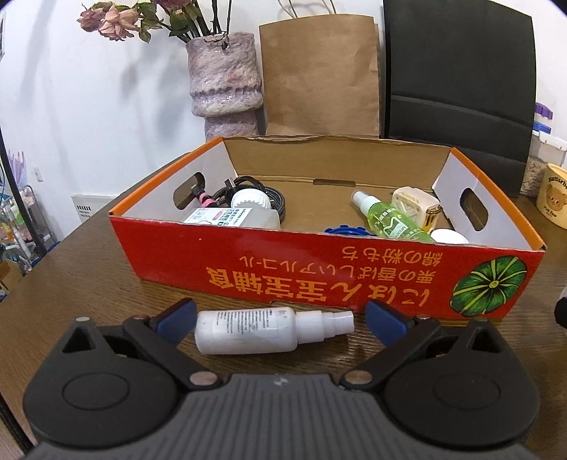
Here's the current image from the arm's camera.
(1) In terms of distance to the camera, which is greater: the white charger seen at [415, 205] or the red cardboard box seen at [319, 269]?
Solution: white charger
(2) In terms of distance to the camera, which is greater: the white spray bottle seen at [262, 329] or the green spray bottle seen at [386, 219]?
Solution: green spray bottle
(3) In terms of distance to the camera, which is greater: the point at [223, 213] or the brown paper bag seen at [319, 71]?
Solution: brown paper bag seen at [319, 71]
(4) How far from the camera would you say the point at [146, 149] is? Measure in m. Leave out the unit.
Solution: 0.643
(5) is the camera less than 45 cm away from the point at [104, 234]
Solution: yes
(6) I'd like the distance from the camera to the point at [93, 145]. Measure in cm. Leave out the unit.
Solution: 69.6
